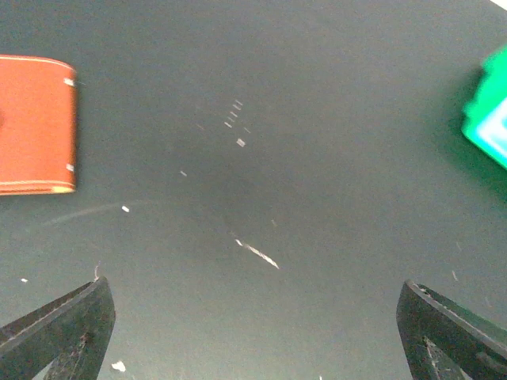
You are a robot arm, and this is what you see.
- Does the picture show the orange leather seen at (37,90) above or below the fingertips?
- Above
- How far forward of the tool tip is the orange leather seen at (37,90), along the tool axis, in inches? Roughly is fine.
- 7 inches
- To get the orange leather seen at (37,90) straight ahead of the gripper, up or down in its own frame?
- Up
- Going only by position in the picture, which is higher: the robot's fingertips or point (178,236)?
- Point (178,236)
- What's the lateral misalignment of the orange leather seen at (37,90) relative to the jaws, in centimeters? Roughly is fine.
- Left: 17 centimeters
